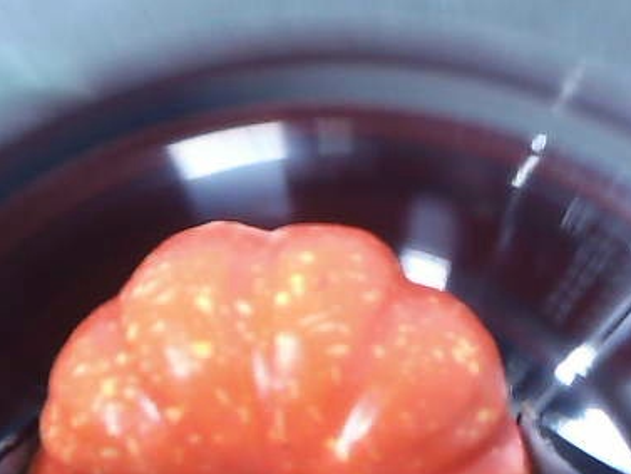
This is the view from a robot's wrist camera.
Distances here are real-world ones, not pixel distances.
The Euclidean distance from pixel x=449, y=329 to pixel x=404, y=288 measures 1.0 centimeters.
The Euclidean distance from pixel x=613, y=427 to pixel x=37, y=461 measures 15.4 centimeters.
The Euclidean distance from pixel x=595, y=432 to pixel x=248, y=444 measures 14.0 centimeters.
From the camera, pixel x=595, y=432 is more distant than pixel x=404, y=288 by 8.9 centimeters.
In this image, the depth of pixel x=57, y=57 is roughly 36.0 centimeters.
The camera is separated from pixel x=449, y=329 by 11.5 centimeters.
